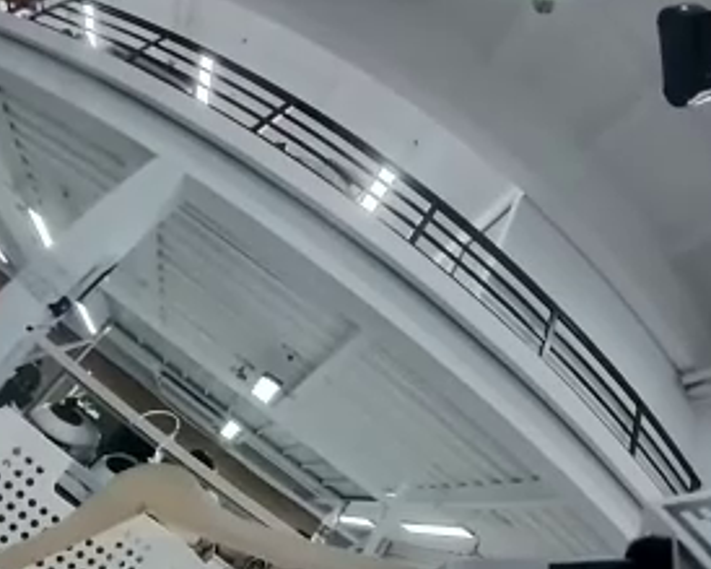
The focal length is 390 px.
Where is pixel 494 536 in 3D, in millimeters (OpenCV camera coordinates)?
(1713, 2718, 3868)

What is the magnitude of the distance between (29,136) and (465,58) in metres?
3.93

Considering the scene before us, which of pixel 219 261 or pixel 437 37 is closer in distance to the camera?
pixel 219 261

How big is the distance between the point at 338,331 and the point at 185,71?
2.44 meters

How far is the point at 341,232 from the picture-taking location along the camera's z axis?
2419 mm

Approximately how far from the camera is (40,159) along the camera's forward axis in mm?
2983

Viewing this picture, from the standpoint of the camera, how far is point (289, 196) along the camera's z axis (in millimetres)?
2395

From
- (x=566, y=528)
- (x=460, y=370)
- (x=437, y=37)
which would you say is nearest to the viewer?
(x=460, y=370)

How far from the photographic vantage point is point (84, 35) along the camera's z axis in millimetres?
2843

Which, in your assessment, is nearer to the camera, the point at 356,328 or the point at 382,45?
the point at 356,328

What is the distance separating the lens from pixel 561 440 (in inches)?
97.00

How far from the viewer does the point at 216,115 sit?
7.886ft

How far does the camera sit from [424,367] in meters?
2.41

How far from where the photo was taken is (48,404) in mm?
1401

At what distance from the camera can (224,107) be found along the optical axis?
2.92 meters

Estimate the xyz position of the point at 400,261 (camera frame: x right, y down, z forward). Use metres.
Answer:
(0.267, -0.139, 2.402)

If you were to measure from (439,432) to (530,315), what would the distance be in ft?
3.93

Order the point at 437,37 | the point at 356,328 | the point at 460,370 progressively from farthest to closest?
1. the point at 437,37
2. the point at 356,328
3. the point at 460,370

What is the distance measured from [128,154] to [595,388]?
393.0 centimetres

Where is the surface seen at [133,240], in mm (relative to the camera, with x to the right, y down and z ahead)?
(-1160, -284, 1911)

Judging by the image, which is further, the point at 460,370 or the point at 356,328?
the point at 356,328

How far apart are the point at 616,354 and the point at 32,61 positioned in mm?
5577

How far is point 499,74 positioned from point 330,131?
1.68 m
